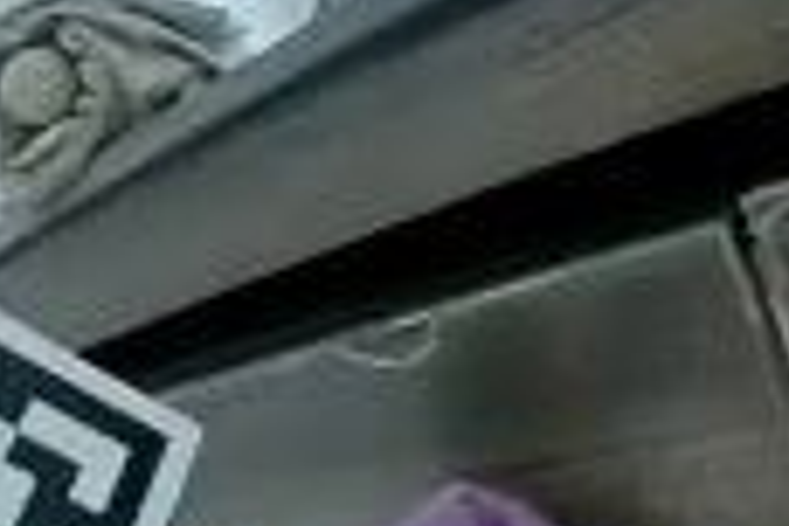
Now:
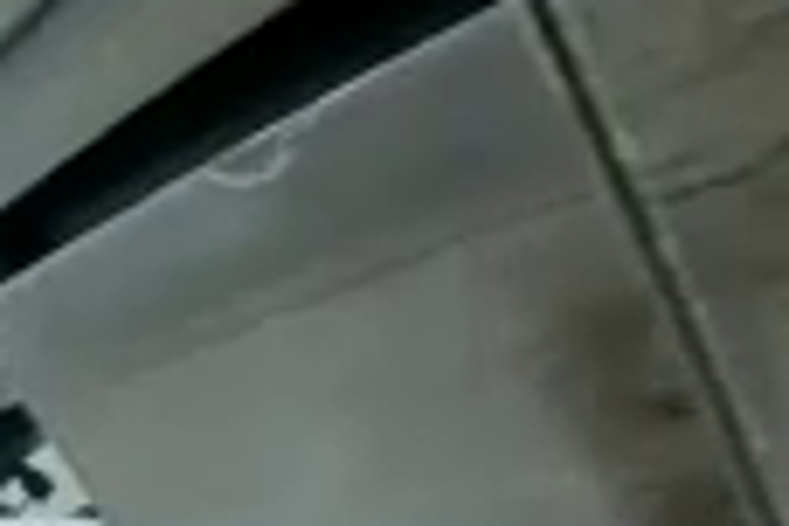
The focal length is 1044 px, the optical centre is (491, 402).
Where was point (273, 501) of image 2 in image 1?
out of view
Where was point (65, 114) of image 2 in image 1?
[177, 272]
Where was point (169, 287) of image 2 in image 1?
[272, 455]
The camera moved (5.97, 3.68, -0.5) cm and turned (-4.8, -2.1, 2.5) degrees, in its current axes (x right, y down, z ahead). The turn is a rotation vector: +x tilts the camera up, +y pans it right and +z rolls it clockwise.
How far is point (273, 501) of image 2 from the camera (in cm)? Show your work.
In image 1: out of view, so can't triangulate
Estimated depth ≈ 46.2 cm
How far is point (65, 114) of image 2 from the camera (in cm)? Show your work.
In image 1: (177, 272)
Lens distortion: too large to triangulate
Estimated depth ≈ 38.5 cm
